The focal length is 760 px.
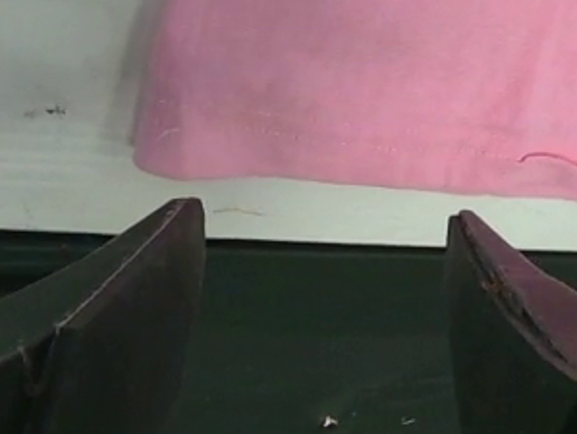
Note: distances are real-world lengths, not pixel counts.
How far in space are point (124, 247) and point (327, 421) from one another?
7.57 inches

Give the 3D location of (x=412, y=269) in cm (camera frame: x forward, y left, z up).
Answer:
(25.7, -4.2, -1.7)

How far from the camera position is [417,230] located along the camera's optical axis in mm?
248

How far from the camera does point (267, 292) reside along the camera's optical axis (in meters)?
0.24

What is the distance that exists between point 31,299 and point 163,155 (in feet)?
0.34

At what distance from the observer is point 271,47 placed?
0.616 ft

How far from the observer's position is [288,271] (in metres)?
0.24

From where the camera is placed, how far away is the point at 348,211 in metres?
0.23

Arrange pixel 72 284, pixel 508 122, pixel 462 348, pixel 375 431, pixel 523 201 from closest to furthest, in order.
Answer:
pixel 72 284, pixel 462 348, pixel 508 122, pixel 523 201, pixel 375 431

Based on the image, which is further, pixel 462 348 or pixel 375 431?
pixel 375 431

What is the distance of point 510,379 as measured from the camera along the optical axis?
0.291 ft

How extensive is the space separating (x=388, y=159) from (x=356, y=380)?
96 millimetres

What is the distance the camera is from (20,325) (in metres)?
0.09

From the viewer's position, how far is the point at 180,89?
18.7 cm

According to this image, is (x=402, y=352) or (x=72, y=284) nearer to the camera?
(x=72, y=284)

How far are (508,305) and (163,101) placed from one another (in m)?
0.12

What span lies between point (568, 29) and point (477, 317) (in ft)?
0.45

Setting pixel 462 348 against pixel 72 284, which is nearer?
pixel 72 284

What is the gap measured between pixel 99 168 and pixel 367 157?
75mm

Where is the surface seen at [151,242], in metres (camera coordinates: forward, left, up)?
(0.119, 0.021, -0.004)

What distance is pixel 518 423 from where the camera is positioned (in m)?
0.08

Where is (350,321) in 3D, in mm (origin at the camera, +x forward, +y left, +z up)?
(262, -21, -35)

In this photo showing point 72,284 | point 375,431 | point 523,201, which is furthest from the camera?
point 375,431
